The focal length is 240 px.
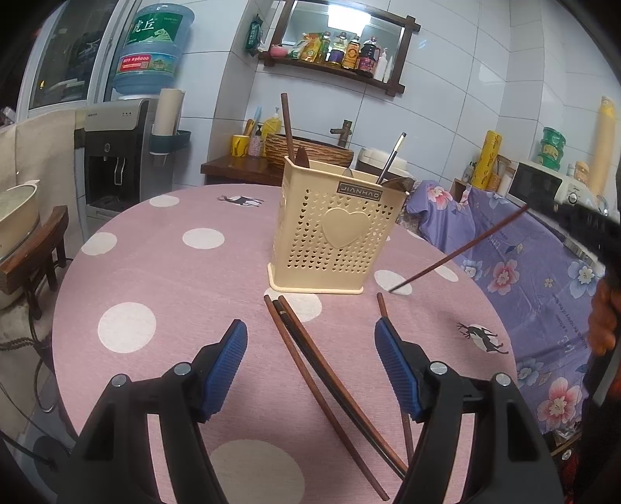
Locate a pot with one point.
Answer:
[21, 238]

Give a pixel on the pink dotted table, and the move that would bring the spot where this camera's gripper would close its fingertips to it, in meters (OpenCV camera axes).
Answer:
[163,271], offset (-0.190, -0.019, 0.135)

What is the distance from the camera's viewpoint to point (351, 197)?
0.243m

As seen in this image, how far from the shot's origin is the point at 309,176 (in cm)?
22.1

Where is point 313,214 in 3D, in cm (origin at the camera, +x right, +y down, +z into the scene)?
(0.3, -4.7, 24.6)

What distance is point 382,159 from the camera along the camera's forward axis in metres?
0.766

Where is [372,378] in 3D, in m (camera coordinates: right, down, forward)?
(0.062, 0.119, 0.213)

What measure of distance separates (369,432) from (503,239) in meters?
1.017

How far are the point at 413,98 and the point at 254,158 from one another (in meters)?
0.935

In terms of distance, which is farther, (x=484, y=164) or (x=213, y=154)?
(x=484, y=164)

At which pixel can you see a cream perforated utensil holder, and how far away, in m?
[337, 235], 0.267 m

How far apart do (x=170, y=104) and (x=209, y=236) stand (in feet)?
1.866

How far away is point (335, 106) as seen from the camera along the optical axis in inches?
41.98

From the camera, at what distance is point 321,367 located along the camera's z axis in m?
0.208

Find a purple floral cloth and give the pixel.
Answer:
[524, 271]

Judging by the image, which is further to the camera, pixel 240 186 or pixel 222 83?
pixel 222 83

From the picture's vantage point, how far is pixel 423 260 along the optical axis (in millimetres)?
496

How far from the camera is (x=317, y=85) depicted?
3.303ft

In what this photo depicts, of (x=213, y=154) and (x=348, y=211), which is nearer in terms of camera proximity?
(x=348, y=211)

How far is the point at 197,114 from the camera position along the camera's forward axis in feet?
2.446

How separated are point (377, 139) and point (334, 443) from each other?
1.332 meters

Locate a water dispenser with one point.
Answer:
(117,155)
